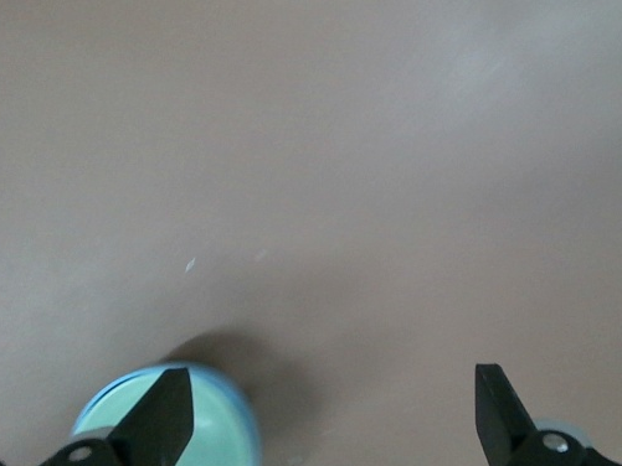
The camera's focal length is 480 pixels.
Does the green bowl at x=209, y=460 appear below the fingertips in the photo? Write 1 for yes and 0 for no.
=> 1.
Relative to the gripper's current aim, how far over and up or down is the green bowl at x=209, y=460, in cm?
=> 10.3 centimetres left and 15.2 centimetres down, roughly.
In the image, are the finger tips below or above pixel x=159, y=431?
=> The finger tips appear above pixel x=159, y=431 in the image.
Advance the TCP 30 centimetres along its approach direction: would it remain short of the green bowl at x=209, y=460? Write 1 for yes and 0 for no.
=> 0
